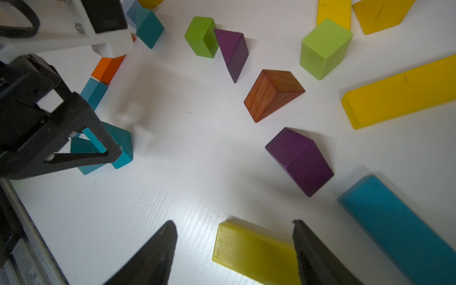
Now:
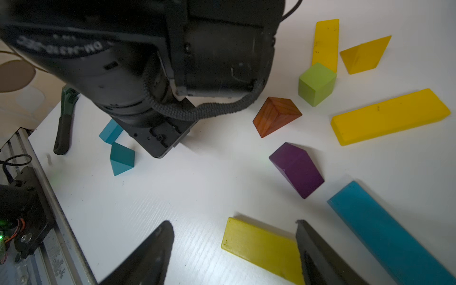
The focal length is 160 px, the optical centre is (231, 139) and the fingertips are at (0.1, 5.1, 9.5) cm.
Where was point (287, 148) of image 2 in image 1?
[287, 135]
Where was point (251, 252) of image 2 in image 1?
[246, 264]
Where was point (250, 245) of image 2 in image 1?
[246, 256]
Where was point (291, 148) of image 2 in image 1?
[293, 135]
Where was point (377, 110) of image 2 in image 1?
[404, 81]
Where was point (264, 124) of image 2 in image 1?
[259, 105]
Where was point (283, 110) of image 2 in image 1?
[283, 87]
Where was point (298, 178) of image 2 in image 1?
[303, 175]
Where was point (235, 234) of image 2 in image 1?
[227, 243]
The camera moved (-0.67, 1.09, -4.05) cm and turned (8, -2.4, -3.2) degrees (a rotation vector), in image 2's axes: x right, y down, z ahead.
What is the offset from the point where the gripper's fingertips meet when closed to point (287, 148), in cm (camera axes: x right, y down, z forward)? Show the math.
In image 1: (287, 135)
Lens distortion: small, but non-square pixels can throw off triangulation
Depth by eye: about 18.4 cm
Right of the camera = (x - centre x) * depth / focal length = (287 - 231) * 18.4 / 160 = 6.4 cm
Down from the camera = (y - centre y) * depth / focal length = (148 - 139) * 18.4 / 160 = 1.0 cm
From the fingertips = (right, down, depth) - fingertips = (6.4, 1.0, 18.4) - (0.1, 5.1, 9.5) = (6.3, -4.1, 8.9) cm
Between the fingers? no
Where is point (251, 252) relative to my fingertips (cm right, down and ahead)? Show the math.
In image 1: (246, 264)
Lens distortion: small
With the camera's turn undone = (246, 264) rotated by (-8, 2.4, 3.2) degrees = (247, 306)
Disparity in y = 306 - 252 = 54 px
Pixels from centre = 306 - 139 = 167 px
Depth = (focal length * move down - pixels from centre * move ahead) / disparity = (160 * 1.09 - 167 * (-4.05)) / 54 = (174.4 - (-676.35)) / 54 = 850.75 / 54 = 15.8 cm
Right of the camera: about 1.9 cm
Down from the camera: about 10.4 cm
From the fingertips = (right, down, depth) - fingertips = (1.9, 10.4, 15.8) - (0.1, 5.1, 9.5) = (1.8, 5.3, 6.3) cm
Between the fingers? no
